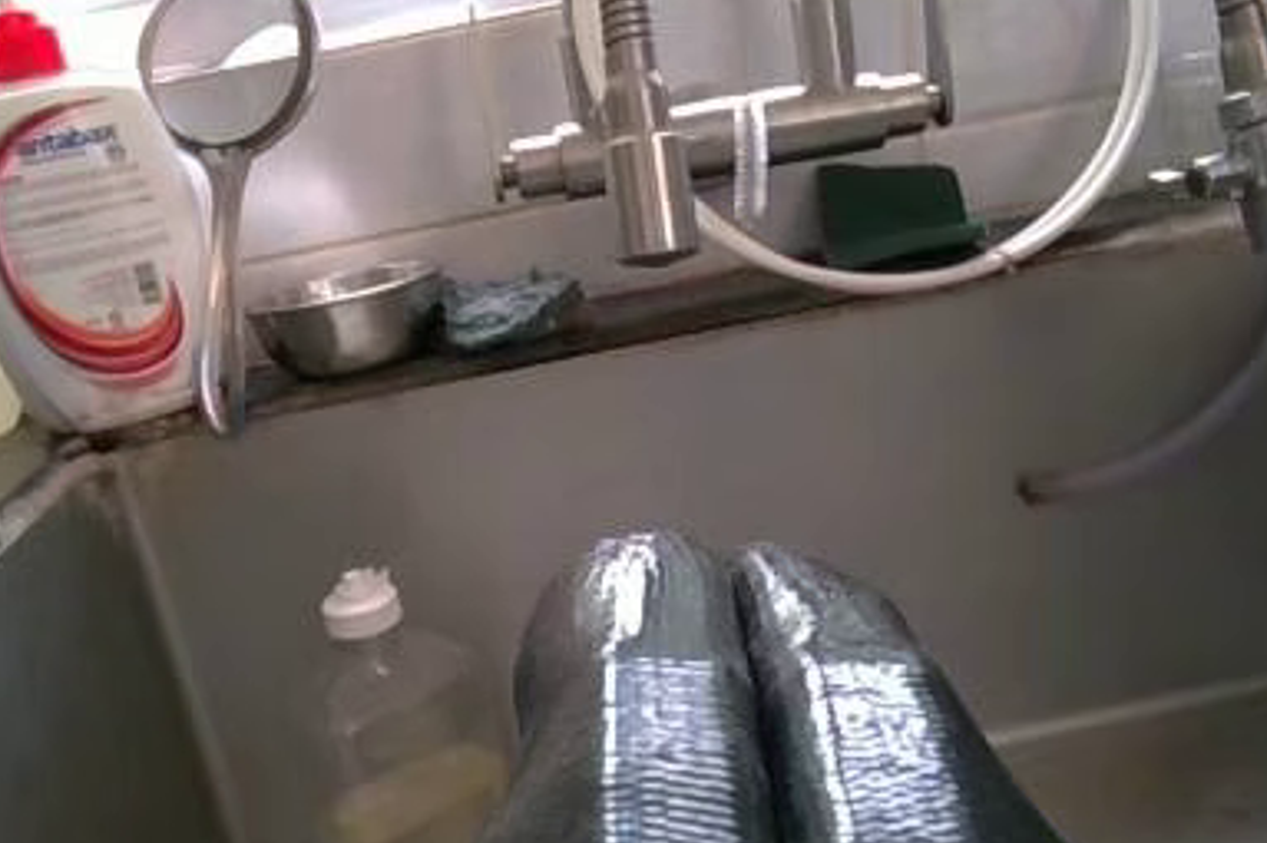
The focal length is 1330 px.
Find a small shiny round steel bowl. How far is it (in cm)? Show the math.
Location: (345, 322)
Edges: (262, 342), (436, 302)
Apparent size = sqrt((436 - 262)**2 + (342 - 302)**2) = 179 px
Actual size ~ 7.4 cm
Distance = focal length * actual size / apparent size = 1330 * 7.4 / 179 = 55.0 cm
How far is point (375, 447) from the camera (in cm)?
55.8
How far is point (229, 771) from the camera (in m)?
0.589
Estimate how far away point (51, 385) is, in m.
0.538
